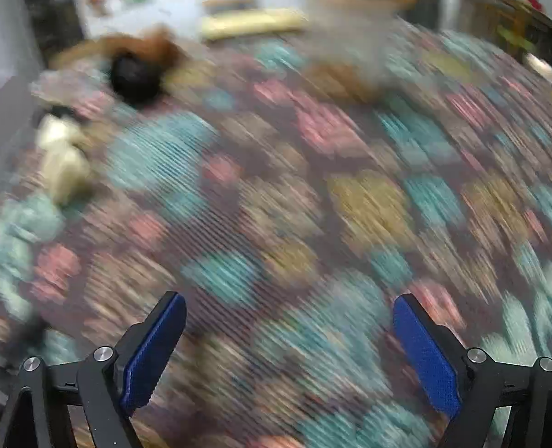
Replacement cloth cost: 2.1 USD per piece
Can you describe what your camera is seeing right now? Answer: Your gripper's two fingers reach in from the bottom over a dark cloth with a colourful floral-looking pattern, with several blurry objects towards the back and left.
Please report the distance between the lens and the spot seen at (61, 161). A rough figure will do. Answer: 17 centimeters.
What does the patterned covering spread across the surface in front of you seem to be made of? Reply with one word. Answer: Fabric
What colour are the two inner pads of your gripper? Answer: Dark blue.
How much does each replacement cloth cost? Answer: Each replacement cloth costs 2.1 USD.
